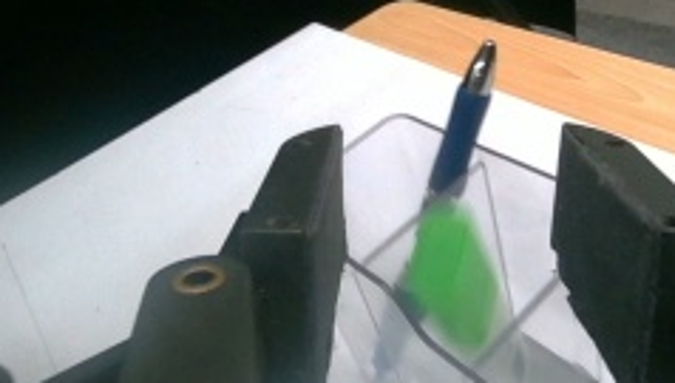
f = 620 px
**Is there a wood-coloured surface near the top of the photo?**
Yes, at the top right.

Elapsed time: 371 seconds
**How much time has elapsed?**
371 seconds

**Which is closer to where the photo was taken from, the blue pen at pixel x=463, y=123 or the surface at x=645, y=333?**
surface at x=645, y=333

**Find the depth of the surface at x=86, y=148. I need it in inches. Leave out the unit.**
45.0

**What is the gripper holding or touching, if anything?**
The gripper's jaws are open and don't appear to be holding anything.

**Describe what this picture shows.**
Two dark gripper jaws are open over a white surface, with a blue pen and a blurry bright green object between them, and what looks like a clear container around them.

